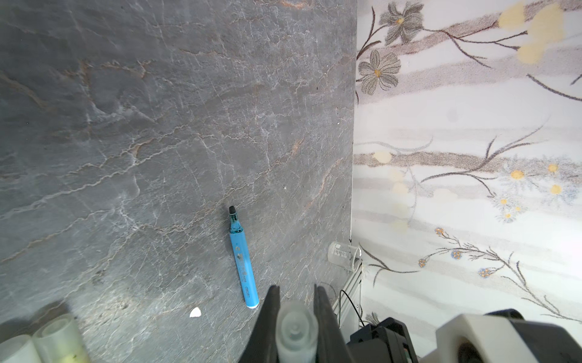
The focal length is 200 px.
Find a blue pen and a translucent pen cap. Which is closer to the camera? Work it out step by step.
Blue pen: at (242, 261), depth ≈ 21.5 cm
Translucent pen cap: at (296, 327), depth ≈ 6.9 cm
Compare the depths: 6.9 < 21.5
Closer: translucent pen cap
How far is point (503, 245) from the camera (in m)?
0.457
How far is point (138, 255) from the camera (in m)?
0.148
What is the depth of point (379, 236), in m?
0.610
